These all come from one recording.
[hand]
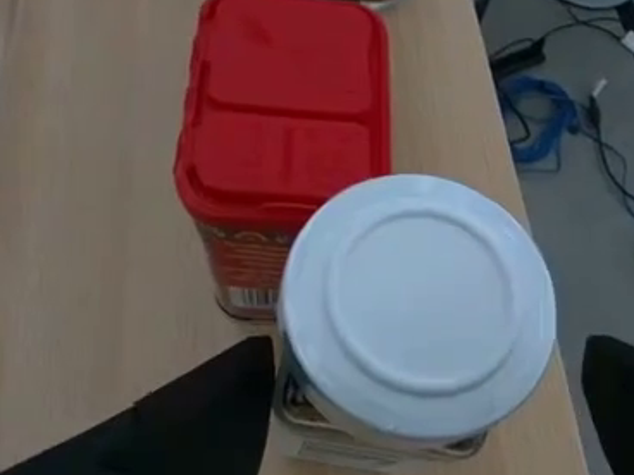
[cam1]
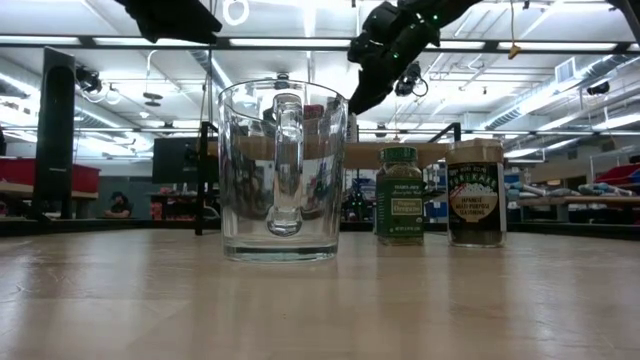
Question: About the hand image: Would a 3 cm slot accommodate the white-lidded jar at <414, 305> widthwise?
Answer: nope

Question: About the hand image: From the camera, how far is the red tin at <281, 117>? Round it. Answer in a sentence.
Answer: The depth is 13 cm.

